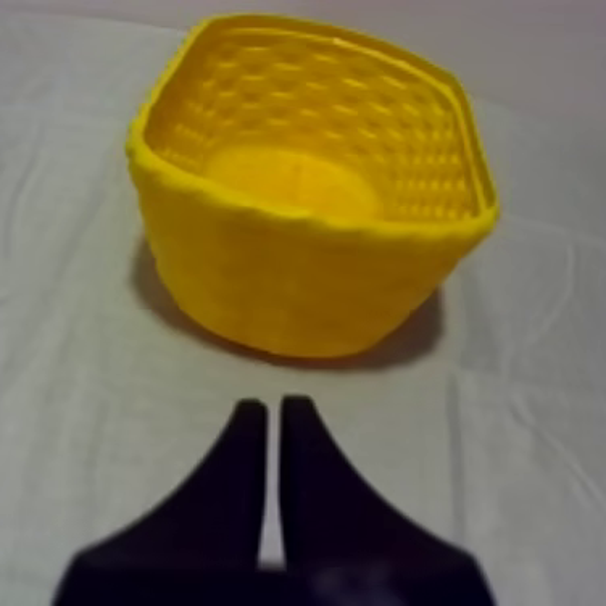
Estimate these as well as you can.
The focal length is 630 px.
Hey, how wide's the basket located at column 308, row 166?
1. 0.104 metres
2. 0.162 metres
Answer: 2. 0.162 metres
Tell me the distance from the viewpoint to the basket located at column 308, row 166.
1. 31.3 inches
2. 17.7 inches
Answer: 2. 17.7 inches
